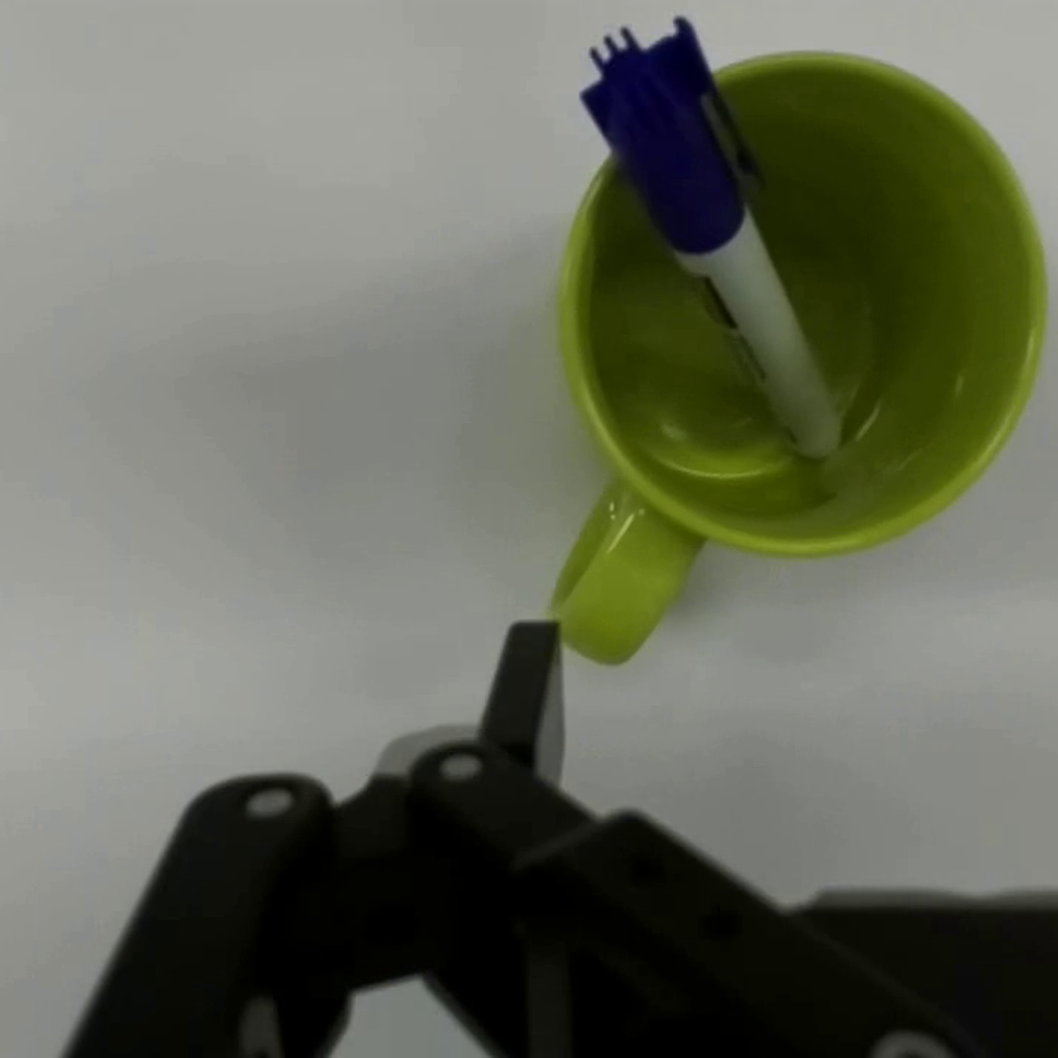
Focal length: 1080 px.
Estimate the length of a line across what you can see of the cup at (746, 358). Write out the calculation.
Actual span ≈ 8.6 cm
Edge pixels: (562, 354), (1037, 366)
Span in the image = √((1037 - 562)² + (366 - 354)²) = 475 px
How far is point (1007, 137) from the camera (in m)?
0.275
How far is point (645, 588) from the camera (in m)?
0.221
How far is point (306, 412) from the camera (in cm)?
26.7
